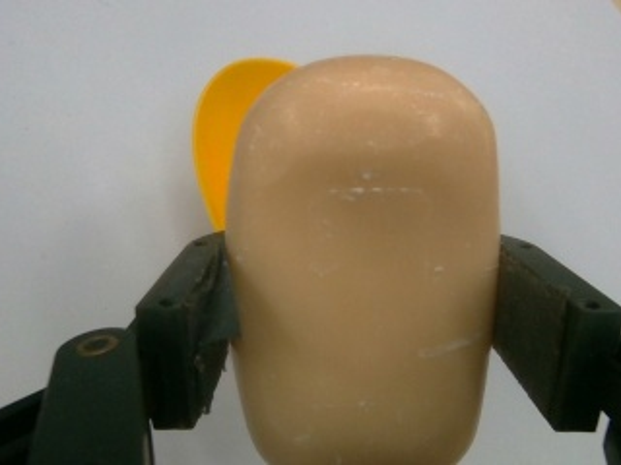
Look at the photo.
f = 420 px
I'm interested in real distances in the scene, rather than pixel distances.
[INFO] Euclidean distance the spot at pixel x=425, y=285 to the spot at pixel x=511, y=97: 215mm
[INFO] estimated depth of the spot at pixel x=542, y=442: 193mm
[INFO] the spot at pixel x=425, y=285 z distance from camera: 80mm
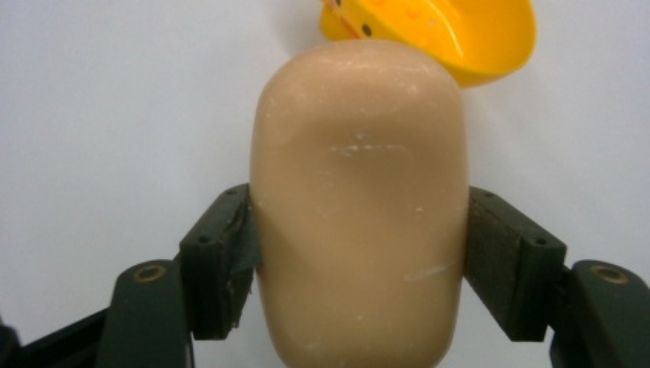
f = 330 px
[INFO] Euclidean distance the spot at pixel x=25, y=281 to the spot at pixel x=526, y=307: 197mm
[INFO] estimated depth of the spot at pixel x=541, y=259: 66mm
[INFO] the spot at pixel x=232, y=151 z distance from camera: 175mm
